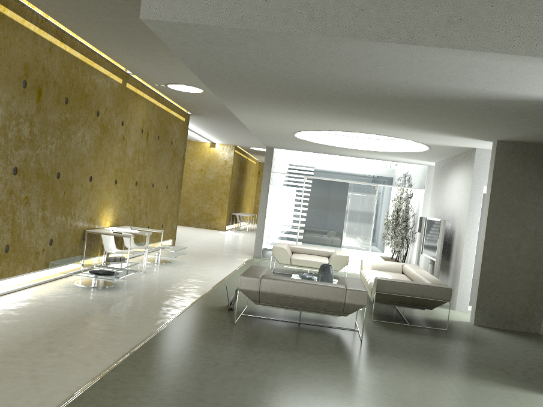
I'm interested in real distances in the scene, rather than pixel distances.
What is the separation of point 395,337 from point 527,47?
12.4ft

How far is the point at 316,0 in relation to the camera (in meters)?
3.86

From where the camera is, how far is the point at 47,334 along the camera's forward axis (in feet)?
16.2

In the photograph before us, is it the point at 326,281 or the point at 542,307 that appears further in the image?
the point at 326,281

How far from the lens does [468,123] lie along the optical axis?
6.58 metres

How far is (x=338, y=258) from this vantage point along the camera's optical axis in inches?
396

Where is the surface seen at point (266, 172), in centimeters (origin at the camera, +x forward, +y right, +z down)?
(1297, -11, -74)

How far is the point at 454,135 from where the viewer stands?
25.2ft

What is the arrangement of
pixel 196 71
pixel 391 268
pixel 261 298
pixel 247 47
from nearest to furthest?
1. pixel 247 47
2. pixel 196 71
3. pixel 261 298
4. pixel 391 268

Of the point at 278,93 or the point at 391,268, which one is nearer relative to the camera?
the point at 278,93

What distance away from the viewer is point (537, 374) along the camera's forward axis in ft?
17.7

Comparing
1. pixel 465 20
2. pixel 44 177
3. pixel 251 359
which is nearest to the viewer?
pixel 465 20

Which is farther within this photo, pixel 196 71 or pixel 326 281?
pixel 326 281

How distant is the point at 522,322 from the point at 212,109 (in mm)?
7711

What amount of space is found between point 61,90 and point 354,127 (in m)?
4.16

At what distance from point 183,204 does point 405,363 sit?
52.4 ft

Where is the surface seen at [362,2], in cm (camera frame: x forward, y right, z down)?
(383, 65, -144)

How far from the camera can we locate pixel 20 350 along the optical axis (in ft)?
14.5

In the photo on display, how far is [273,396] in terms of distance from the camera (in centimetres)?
401

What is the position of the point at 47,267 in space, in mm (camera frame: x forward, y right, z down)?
(7163, -2991, 849)

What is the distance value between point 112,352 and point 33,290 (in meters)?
2.58

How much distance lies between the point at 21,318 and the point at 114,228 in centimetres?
369

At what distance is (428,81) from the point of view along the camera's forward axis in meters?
4.75
